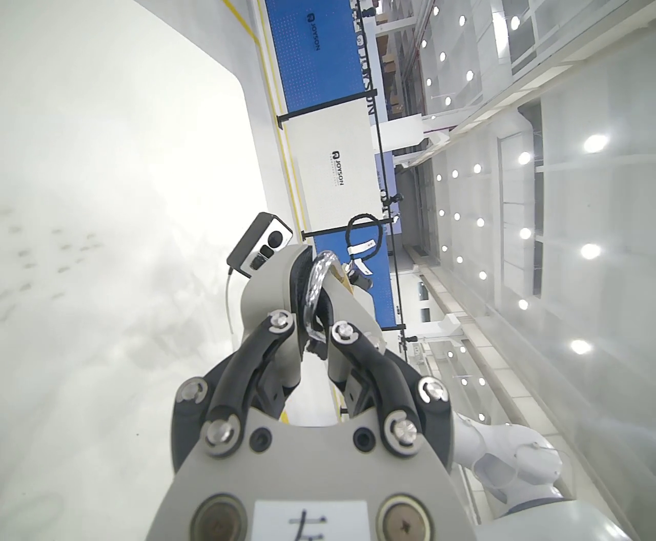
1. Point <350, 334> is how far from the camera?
~9.0 centimetres
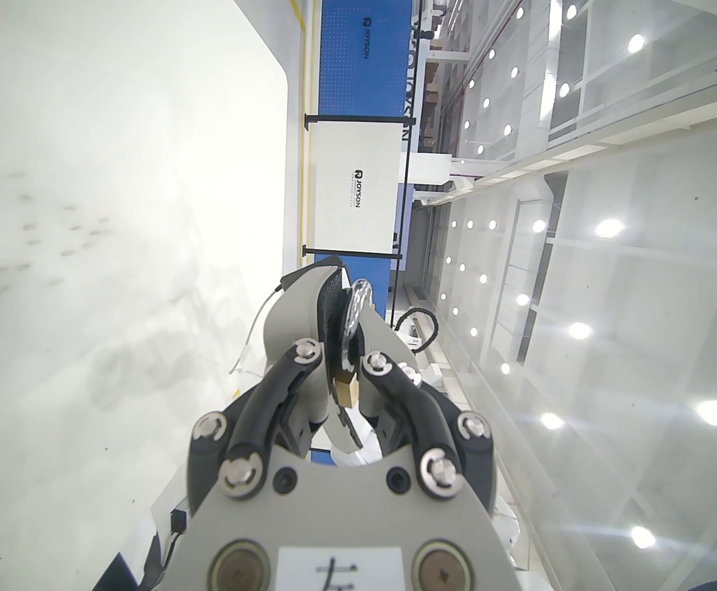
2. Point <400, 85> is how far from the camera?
~238.7 centimetres
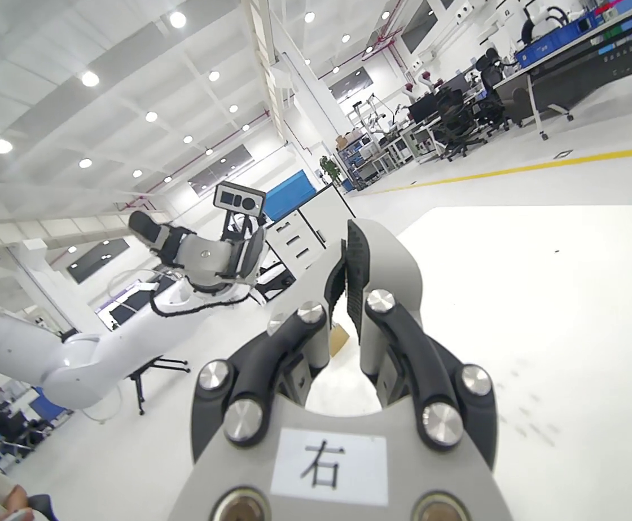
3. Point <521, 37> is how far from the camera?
~259.1 centimetres
